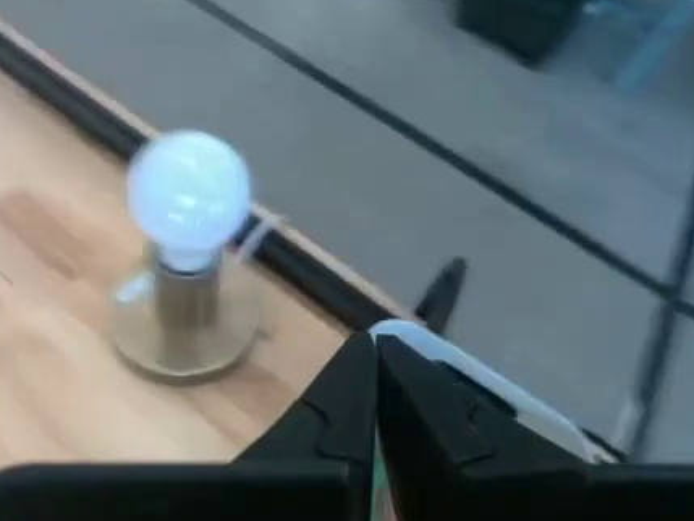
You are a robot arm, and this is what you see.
[request] Determine whether the spot at pixel column 230, row 214 or the spot at pixel column 387, row 34 is closer to the camera.
[reply] the spot at pixel column 230, row 214
[request] Which one is more in the foreground, the spot at pixel column 259, row 44 or the spot at pixel column 206, row 371?
[reply] the spot at pixel column 206, row 371
[request] Where along the depth axis is the spot at pixel column 634, row 70, counting from the camera?
[reply] about 2.60 m
[request] Please tell me the depth of the spot at pixel column 469, row 25 as seen from the camera.
[reply] about 2.59 m
[request] From where this photo was taken, how far away is the spot at pixel column 2, row 63?
[reply] about 0.43 m
[request] How far is the spot at pixel column 259, row 44 located from the spot at pixel column 206, row 371?
[reply] about 2.03 m
[request] How far apart are the spot at pixel column 230, row 214 and the spot at pixel column 2, row 63 in real space, point to point?
[reply] about 0.34 m
